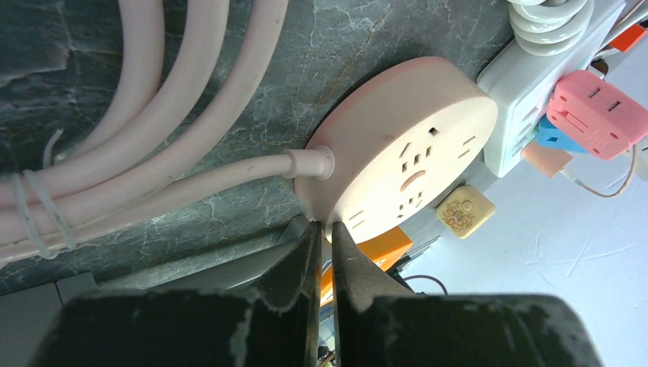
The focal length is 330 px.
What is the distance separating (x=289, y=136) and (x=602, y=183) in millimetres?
819

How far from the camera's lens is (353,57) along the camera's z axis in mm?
117

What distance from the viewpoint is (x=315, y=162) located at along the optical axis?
0.406 ft

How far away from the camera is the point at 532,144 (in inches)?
14.21

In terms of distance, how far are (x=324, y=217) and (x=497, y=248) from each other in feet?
2.637

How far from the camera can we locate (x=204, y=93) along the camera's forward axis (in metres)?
0.088

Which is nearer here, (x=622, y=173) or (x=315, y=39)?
(x=315, y=39)

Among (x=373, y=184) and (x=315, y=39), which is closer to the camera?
(x=315, y=39)

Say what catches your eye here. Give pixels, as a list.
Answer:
- pink cord (196, 186)

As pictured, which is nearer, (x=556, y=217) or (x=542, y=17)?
(x=542, y=17)

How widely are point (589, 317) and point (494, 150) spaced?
0.657 meters

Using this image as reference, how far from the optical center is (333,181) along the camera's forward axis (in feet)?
0.432

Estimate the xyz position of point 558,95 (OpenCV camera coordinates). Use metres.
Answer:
(0.152, -0.059, 0.217)

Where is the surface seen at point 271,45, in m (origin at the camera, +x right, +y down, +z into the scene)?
(-0.013, -0.032, 0.075)

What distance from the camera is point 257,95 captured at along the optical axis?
101mm

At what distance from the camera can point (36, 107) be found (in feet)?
0.216

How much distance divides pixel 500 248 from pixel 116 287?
856 mm

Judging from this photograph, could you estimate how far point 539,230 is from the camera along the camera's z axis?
2.492 ft
